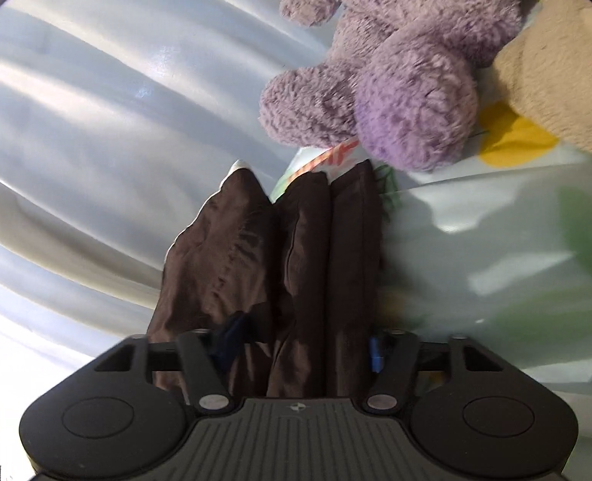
Operator: Estimate the distance from the camera to the spot at (x=529, y=341). (Unit: inches)
Robot: Close to 2.9 inches.
Operator: Is there a bear in this image? Answer yes or no.
Robot: Yes.
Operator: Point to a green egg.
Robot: This image doesn't seem to have a green egg in it.
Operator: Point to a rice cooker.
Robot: I can't find the rice cooker in this picture.
